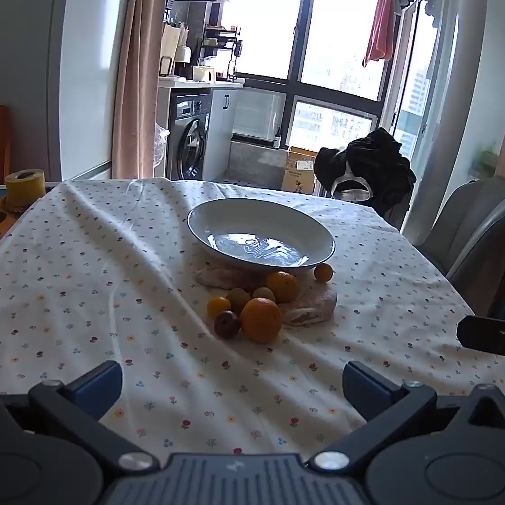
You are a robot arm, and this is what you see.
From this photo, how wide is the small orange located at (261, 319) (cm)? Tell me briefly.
The true width of the small orange located at (261, 319) is 3.9 cm.
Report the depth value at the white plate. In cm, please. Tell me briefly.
The range from the camera to the white plate is 50.0 cm.
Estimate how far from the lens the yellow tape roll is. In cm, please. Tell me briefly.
The estimated depth of the yellow tape roll from the camera is 49.7 cm.
